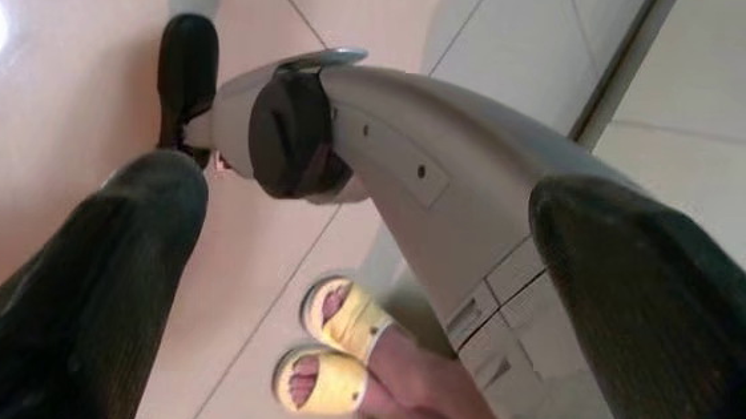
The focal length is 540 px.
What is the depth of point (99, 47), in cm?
59.4
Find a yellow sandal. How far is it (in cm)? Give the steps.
Pixel: (339, 389)
Edge pixels: (274, 381), (367, 381)
Span in the image = 367 − 274 = 93 px
Physical span ≈ 14.3 cm
Depth = focal length × physical span / span in the image = 540 × 14.3 / 93 = 83.0 cm
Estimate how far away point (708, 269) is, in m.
0.07
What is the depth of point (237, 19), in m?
0.67
